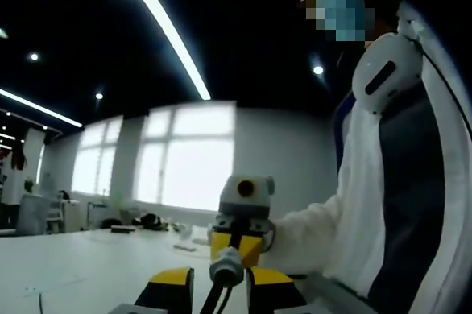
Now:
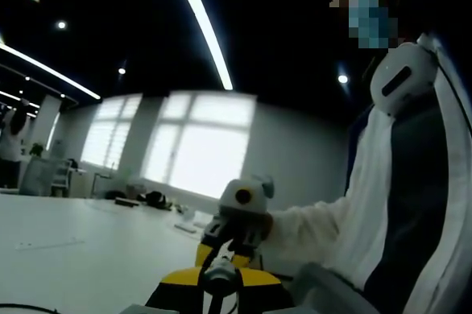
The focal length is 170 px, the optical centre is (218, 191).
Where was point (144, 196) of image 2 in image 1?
[139, 219]
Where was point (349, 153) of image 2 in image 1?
[335, 142]
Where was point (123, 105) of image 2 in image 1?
[106, 130]
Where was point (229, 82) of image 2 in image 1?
[206, 91]
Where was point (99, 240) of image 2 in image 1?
[101, 274]
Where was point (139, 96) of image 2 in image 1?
[120, 118]
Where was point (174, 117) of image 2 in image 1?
[157, 134]
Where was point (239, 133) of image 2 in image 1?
[224, 141]
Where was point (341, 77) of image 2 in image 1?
[316, 69]
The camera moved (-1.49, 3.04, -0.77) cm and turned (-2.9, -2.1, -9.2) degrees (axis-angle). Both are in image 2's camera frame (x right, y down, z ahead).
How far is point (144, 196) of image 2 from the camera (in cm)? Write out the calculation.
In image 1: (139, 219)
Lens distortion: too large to triangulate
Estimated depth ≈ 158.3 cm
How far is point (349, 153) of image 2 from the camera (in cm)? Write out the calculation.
In image 1: (335, 142)
Lens distortion: too large to triangulate
Estimated depth ≈ 202.9 cm
